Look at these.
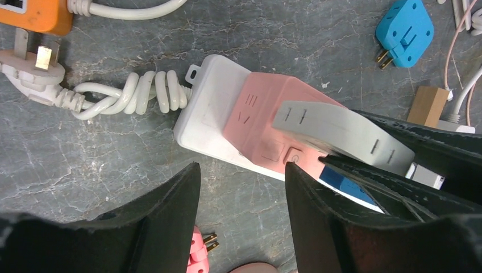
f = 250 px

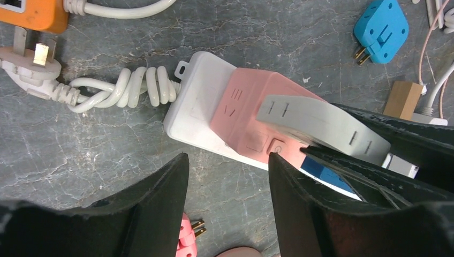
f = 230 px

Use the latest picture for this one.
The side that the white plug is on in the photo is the left.
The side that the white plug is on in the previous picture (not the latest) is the left.
